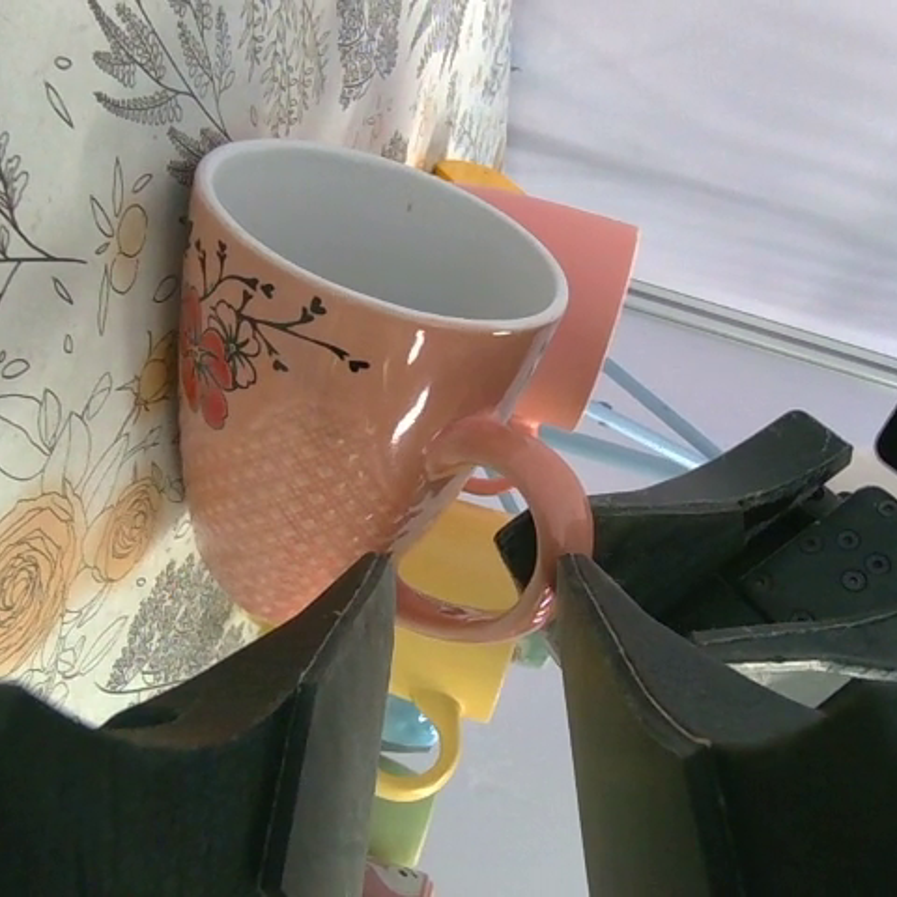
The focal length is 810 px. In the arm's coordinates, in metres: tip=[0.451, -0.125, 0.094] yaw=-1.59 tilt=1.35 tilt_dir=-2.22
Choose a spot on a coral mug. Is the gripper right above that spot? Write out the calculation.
Coral mug: at (296, 443)
Going straight down, the gripper lands at: (58, 440)
Gap right in the image ≈ 0.012 m
Gap up in the image ≈ -0.020 m
Image right, in the arm's axes = (cos(yaw), sin(yaw)) = (cos(-1.59), sin(-1.59)) = (-0.019, -1.000)
Image up, in the arm's axes = (-sin(yaw), cos(yaw)) = (1.000, -0.019)
Move = gap right * image right + gap up * image up = 0.012 * (-0.019, -1.000) + (-0.020) * (1.000, -0.019) = (-0.020, -0.012) m
New position = tip + move = (0.451, -0.125) + (-0.020, -0.012) = (0.431, -0.137) m
Distance to move = sqrt((-0.020)^2 + (-0.012)^2) = 0.023 m
Lined up (within 0.02 m)? 0.023 >= 0.02, so no
